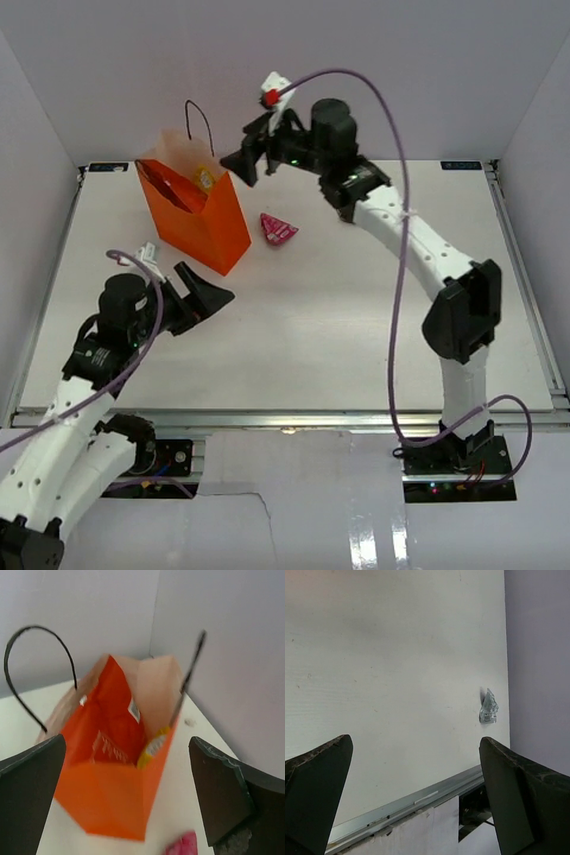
Along the approach axis only, how far from the fingertips to the red crisp bag at (102, 738)?
Around 3.2 in to go.

how much do we shift the wrist sideways to center the fingers on the red crisp bag at (102, 738)
Roughly 1.5 in to the left for the red crisp bag at (102, 738).

